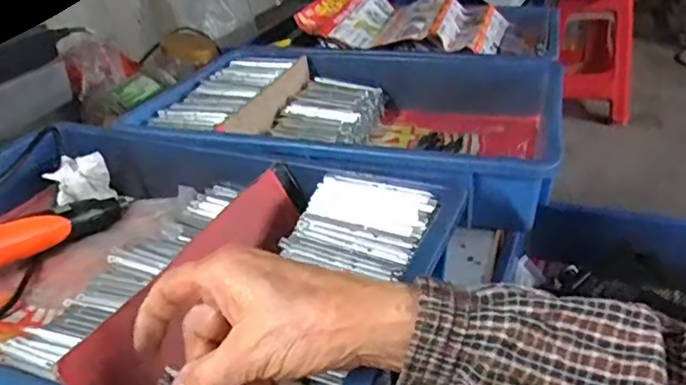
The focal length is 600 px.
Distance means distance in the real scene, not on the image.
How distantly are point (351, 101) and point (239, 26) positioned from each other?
397mm

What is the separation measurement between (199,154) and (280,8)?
1028 millimetres

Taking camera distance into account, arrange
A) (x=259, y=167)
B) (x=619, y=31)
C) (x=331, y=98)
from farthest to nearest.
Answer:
(x=619, y=31) → (x=331, y=98) → (x=259, y=167)

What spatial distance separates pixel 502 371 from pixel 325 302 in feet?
0.274

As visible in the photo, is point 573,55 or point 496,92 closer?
point 496,92

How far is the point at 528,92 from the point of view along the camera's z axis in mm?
709

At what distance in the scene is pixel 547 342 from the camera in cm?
27.0

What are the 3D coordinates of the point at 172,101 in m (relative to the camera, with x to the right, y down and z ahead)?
(-0.196, -0.105, 0.694)

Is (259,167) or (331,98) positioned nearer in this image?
(259,167)

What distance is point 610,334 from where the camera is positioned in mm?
272

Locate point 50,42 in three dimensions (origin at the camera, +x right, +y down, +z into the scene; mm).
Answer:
(-355, -182, 732)

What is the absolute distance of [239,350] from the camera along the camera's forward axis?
27.6 centimetres

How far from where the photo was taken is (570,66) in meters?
2.608

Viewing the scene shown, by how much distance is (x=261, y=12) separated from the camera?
1.471 m

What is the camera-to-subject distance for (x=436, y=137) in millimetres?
703

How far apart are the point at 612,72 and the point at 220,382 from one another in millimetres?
2466

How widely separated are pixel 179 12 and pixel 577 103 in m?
2.133

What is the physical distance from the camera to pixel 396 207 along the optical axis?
1.531 ft

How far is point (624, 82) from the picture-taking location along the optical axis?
7.844ft

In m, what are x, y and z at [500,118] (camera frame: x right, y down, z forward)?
(0.193, -0.091, 0.742)

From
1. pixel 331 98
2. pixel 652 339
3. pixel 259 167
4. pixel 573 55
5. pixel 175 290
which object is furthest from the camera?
pixel 573 55

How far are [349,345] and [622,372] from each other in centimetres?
11.9

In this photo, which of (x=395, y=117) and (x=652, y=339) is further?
(x=395, y=117)
